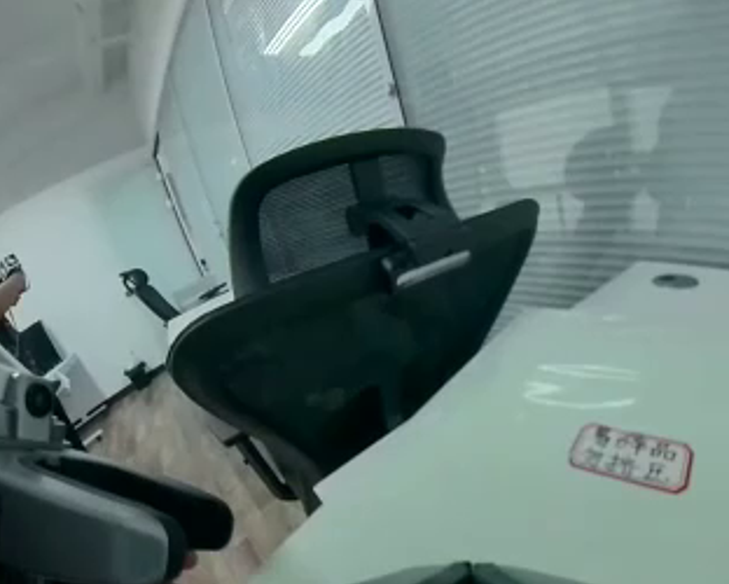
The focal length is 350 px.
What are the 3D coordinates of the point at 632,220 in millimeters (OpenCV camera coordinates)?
(436, -148, 496)

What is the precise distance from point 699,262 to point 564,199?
270 mm

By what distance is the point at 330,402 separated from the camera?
0.478m

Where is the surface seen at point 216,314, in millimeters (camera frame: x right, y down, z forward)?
(-131, 16, 321)

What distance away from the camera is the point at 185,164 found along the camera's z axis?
2.796 m

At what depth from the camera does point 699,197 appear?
38.9 cm

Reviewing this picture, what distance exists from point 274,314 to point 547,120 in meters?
0.569

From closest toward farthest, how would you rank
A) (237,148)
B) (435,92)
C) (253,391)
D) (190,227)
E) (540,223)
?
(253,391) → (540,223) → (435,92) → (237,148) → (190,227)

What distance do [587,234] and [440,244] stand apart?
0.405m

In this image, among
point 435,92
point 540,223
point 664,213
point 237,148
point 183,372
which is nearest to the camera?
point 183,372

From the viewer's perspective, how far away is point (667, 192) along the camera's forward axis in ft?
1.422

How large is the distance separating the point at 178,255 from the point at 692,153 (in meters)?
4.405

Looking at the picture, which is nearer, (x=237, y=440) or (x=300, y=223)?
(x=300, y=223)

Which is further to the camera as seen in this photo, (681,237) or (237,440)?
(237,440)

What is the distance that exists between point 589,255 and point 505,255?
0.233 m

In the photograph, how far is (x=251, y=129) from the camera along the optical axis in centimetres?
159.4

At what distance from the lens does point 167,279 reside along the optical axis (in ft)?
12.992

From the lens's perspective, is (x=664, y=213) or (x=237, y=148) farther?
(x=237, y=148)

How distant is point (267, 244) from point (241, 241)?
2.9 cm

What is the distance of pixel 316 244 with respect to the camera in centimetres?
43.8

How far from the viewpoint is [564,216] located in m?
0.605

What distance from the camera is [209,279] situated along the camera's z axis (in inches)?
116.87

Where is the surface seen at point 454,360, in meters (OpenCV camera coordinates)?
(0.165, 0.126, 0.636)
